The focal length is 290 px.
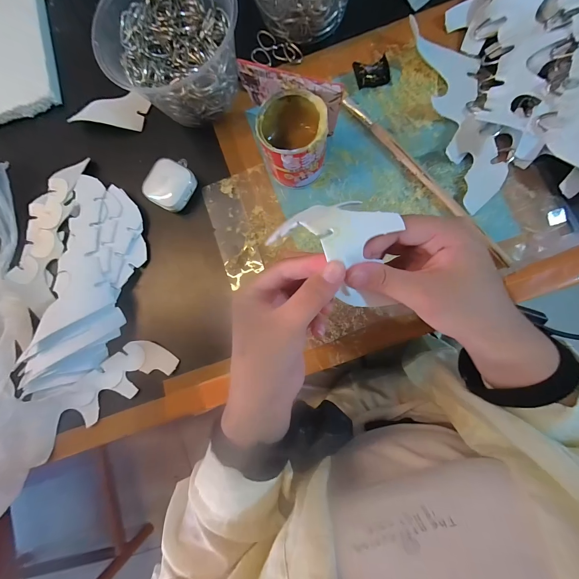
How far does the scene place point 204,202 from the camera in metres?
0.35

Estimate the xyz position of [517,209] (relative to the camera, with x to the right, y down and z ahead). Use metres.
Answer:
(0.235, -0.082, 0.299)

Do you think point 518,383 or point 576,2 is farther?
point 576,2

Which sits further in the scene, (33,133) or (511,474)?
(33,133)

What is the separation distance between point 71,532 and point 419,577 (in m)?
1.78

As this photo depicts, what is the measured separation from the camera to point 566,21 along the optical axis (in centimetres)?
27.7

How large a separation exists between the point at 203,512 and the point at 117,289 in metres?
0.24

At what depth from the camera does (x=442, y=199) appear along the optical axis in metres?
0.30

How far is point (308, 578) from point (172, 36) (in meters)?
0.49

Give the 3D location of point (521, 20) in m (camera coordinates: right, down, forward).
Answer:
(0.237, -0.275, 0.297)

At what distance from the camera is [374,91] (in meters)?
0.33

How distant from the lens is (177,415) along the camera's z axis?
1.106 feet

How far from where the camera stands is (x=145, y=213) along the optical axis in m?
0.35

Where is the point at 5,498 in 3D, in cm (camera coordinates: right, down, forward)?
(-31.2, 23.0, 32.0)

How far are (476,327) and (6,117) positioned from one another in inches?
23.48

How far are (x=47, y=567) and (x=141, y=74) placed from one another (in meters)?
1.88

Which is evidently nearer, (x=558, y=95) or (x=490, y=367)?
(x=490, y=367)

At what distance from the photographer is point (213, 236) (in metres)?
0.34

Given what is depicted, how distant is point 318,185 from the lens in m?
0.33

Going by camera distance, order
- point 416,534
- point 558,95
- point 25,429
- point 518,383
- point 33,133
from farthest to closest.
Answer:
point 33,133 → point 25,429 → point 558,95 → point 518,383 → point 416,534

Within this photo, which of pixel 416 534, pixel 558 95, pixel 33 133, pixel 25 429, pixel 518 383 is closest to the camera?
pixel 416 534

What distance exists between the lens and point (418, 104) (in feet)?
1.06

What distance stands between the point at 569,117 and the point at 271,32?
1.104 feet
